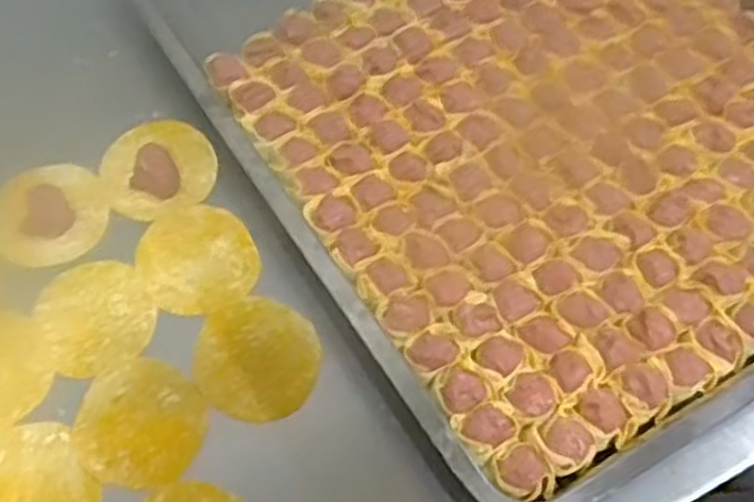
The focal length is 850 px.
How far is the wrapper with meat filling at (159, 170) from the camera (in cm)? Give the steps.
Opposite edges: (99, 170), (218, 170)
Real span ≈ 8.5 cm
Span in pixels = 218 - 99 = 119 px
Depth = focal length · real span / span in pixels = 850 · 8.5 / 119 = 60.7 cm
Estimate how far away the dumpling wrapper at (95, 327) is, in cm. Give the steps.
Opposite edges: (47, 341), (147, 291)
Real span ≈ 7.4 cm
Span in pixels = √((147 - 47)² + (341 - 291)²) = 112 px
Depth = focal length · real span / span in pixels = 850 · 7.4 / 112 = 56.2 cm
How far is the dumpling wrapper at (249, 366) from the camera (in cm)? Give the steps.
Opposite edges: (192, 358), (322, 358)
Real span ≈ 8.4 cm
Span in pixels = 322 - 192 = 130 px
Depth = focal length · real span / span in pixels = 850 · 8.4 / 130 = 54.9 cm
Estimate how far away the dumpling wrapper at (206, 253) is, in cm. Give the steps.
Opposite edges: (134, 261), (261, 261)
Real span ≈ 8.6 cm
Span in pixels = 261 - 134 = 127 px
Depth = focal length · real span / span in pixels = 850 · 8.6 / 127 = 57.6 cm
